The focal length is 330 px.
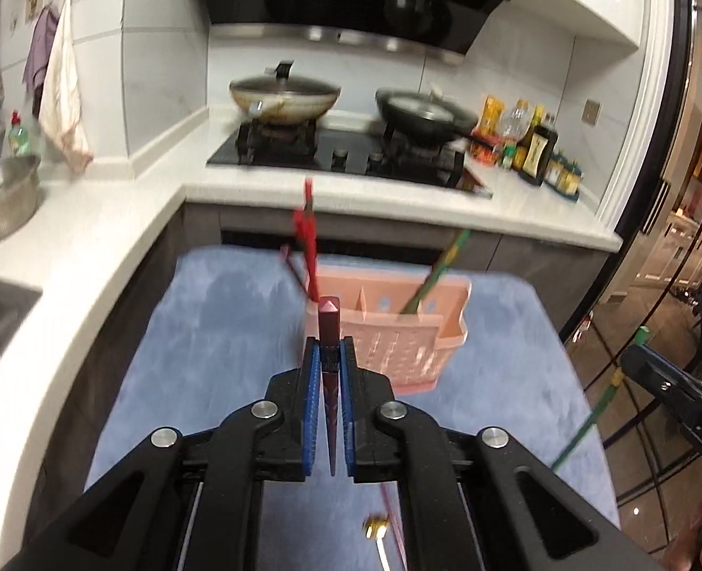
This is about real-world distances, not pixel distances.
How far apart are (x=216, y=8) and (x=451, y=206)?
3.092 feet

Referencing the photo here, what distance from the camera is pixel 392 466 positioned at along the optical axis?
0.069 metres

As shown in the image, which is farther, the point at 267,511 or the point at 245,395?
the point at 245,395

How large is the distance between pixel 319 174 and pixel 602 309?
90.60 inches

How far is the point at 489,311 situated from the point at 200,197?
631 mm

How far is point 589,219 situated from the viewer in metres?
0.891

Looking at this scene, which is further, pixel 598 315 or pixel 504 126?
pixel 598 315

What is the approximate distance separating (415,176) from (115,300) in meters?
0.737

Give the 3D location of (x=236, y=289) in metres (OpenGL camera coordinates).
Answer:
(-0.180, -0.007, -0.499)

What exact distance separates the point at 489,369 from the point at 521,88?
1.168m

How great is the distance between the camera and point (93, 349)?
357 mm

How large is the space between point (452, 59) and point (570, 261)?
78.6 cm

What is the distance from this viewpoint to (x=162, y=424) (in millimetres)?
315

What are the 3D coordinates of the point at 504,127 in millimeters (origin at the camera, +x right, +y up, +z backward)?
(622, 607, -1091)

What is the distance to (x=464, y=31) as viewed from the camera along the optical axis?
777 mm

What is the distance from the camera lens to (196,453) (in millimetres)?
67

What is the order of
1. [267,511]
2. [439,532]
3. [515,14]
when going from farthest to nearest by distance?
[515,14] → [267,511] → [439,532]

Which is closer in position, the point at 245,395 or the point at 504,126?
the point at 245,395

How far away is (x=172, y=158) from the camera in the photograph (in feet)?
2.343

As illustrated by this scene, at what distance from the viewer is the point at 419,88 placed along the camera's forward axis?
102.9 centimetres

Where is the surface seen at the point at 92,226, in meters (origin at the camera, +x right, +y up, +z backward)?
(-0.475, 0.099, -0.459)

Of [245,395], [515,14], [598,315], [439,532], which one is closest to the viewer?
[439,532]

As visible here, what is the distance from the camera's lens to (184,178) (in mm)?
637
